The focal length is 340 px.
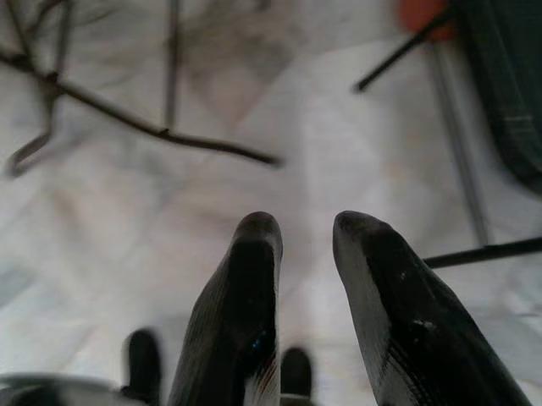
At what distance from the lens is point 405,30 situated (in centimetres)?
85.2

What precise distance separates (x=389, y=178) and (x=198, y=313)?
78.9 cm

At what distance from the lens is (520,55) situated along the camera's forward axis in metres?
0.313

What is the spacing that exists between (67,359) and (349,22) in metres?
1.006

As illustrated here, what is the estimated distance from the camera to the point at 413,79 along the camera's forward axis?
2.710ft

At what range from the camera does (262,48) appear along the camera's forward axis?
2.873 ft

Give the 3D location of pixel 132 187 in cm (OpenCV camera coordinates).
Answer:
(-32.5, -2.9, 80.9)

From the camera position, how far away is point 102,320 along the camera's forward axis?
704 mm

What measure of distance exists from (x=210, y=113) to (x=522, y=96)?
66.8 cm

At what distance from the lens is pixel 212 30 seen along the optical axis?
904 mm

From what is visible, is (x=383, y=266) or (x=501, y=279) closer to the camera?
(x=383, y=266)

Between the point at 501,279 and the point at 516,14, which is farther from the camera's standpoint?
the point at 501,279

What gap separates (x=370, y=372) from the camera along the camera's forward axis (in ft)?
0.249

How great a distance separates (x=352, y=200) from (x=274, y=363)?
739 mm

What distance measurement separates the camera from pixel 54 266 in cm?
76.8

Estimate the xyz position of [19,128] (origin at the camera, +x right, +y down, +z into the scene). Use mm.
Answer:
(-647, -185, 880)

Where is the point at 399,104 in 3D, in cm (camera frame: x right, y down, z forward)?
(31.4, -23.0, 82.0)

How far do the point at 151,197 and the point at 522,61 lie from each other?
71.5 cm

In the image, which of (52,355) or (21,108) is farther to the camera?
(21,108)

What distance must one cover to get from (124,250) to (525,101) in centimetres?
74.5

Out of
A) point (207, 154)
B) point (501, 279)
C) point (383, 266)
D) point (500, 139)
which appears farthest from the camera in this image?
point (207, 154)

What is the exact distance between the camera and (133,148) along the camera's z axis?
83.4 centimetres

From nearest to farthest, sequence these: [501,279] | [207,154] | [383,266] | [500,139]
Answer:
[383,266] → [500,139] → [501,279] → [207,154]
